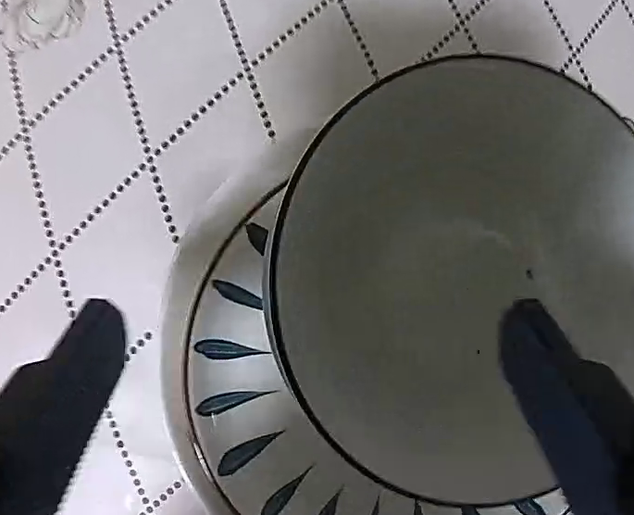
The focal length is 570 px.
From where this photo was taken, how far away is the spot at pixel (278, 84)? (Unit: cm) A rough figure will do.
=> Approx. 26 cm
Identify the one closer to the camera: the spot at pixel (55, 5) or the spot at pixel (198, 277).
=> The spot at pixel (198, 277)
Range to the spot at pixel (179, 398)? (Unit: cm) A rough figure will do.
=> Approx. 20 cm
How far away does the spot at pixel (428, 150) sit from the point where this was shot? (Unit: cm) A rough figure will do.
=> Approx. 15 cm
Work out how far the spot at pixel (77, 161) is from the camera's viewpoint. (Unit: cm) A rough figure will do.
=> Approx. 25 cm
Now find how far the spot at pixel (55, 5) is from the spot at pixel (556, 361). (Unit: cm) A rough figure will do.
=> Approx. 28 cm
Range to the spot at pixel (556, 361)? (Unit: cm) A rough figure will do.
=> Approx. 10 cm
